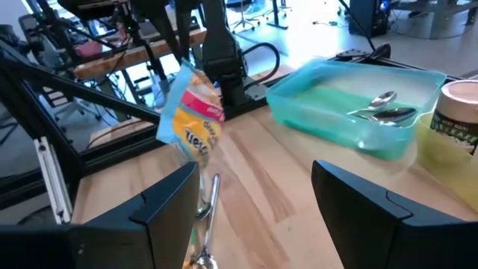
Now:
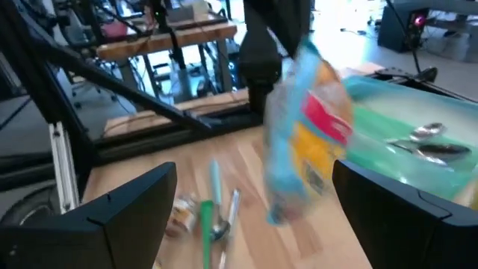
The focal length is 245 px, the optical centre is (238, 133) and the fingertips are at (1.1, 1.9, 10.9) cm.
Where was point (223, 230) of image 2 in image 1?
[206, 209]
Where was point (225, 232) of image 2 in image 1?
[208, 211]
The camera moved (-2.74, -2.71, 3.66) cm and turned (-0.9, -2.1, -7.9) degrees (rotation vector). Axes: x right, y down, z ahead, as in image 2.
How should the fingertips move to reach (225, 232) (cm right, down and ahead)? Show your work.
In image 1: (208, 211)
Lens distortion: small
Corrected for the turn = (208, 211) rotated by (0.9, 2.1, 7.9) degrees = (207, 202)
Shift in y = 202 - 232 = -30 px
Pixels from centre = 202 - 133 = 69 px
Depth = (focal length * move down - pixels from centre * move ahead) / shift = (245 * (-2.71) - 69 * 3.66) / (-30) = (-663.95 - 252.54) / (-30) = -916.49 / (-30) = 30.5 cm
Right of the camera = (x - centre x) * depth / focal length = (225 - 238) * 30.5 / 245 = -1.6 cm
Down from the camera = (y - centre y) * depth / focal length = (232 - 133) * 30.5 / 245 = 12.3 cm
From the fingertips = (right, down, depth) - fingertips = (-1.6, 12.3, 30.5) - (1.1, 1.9, 10.9) = (-2.7, 10.4, 19.6) cm
If I closed now, would that point be between the fingertips? no
